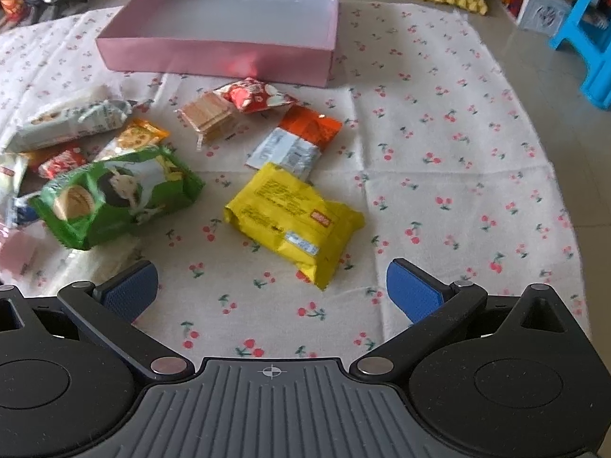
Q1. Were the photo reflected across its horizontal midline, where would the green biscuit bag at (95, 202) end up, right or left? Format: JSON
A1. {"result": "left"}

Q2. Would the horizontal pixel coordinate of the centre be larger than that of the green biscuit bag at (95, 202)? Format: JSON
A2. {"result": "yes"}

